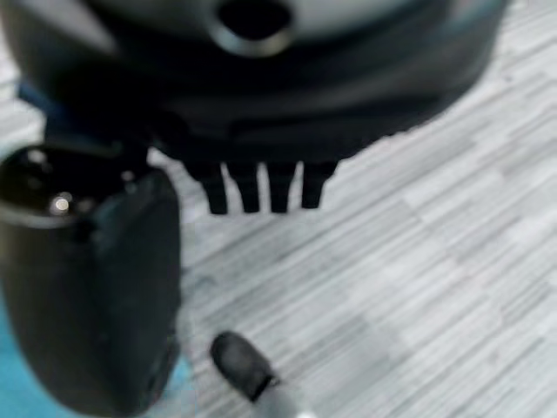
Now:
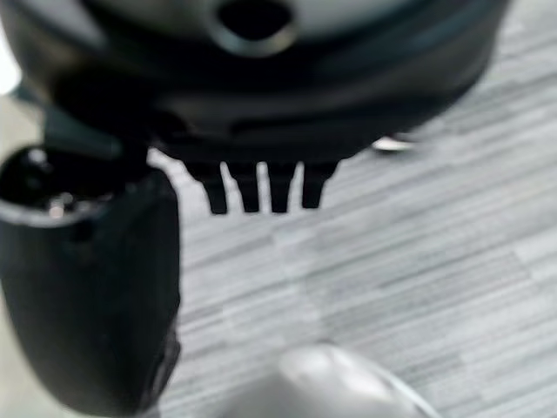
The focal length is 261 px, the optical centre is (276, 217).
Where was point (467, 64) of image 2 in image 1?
on the gripper
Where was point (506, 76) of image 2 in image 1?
hidden
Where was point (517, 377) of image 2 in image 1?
[420, 325]
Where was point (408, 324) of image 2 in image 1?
[312, 295]
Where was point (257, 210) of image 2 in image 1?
on the gripper
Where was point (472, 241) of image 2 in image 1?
[365, 194]
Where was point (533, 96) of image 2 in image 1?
hidden
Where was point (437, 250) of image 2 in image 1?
[333, 209]
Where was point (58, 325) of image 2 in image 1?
on the gripper
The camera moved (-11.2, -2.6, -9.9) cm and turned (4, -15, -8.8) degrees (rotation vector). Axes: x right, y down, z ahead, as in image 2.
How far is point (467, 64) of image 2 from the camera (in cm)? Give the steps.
Match in image 1: it moves with the camera, so can't triangulate
Depth by eye: about 5.3 cm
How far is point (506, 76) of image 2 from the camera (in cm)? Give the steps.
Match in image 1: hidden, so can't triangulate
Depth by eye: about 79.0 cm
